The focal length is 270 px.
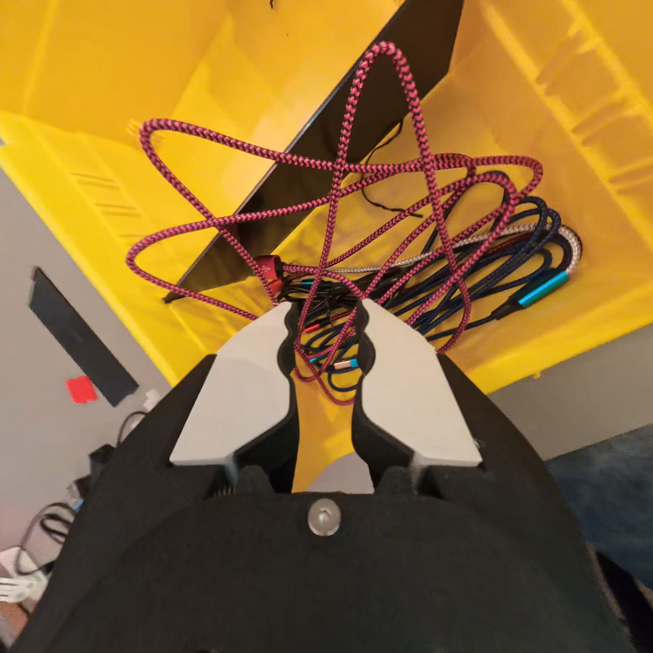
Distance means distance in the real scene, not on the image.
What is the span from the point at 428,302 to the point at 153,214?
19.3 cm

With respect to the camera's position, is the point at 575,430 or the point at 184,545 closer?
the point at 184,545

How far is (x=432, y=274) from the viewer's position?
0.177 meters

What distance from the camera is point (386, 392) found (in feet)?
0.256

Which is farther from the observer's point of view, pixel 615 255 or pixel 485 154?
pixel 485 154

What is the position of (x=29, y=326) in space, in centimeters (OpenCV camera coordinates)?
(-42.0, 0.0, 38.7)

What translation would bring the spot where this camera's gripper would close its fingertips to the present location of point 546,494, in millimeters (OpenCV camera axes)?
(45, 45, -87)

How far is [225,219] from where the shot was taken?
12.6 cm

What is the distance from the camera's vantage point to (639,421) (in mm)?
167

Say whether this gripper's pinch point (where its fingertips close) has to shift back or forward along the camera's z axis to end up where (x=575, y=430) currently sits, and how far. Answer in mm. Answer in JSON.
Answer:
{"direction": "forward", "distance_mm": 38}

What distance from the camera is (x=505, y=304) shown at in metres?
0.162

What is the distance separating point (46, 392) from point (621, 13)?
649mm

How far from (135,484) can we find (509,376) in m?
0.154

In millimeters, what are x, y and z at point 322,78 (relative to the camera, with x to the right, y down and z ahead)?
(-3, -154, 170)

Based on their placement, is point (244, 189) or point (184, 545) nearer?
point (184, 545)

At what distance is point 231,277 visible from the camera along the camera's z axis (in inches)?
7.74

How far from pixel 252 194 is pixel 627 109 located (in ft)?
0.435

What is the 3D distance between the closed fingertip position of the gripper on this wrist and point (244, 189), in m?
0.129

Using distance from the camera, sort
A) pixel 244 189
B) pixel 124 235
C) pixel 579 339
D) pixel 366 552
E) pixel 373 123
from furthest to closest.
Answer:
pixel 244 189 > pixel 124 235 > pixel 373 123 > pixel 579 339 > pixel 366 552

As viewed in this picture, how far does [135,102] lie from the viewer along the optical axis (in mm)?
189

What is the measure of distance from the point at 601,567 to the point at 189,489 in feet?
2.025

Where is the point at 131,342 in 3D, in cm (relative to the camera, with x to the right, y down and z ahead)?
(-23.0, 1.9, 32.4)

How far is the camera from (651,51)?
0.070 metres

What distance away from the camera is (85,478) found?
1.471 ft

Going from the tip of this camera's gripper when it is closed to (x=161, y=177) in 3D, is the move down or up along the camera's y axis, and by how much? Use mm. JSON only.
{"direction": "up", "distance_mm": 108}

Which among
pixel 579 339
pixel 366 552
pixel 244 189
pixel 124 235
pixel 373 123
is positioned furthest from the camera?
pixel 244 189

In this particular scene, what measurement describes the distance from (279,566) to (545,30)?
0.532 feet
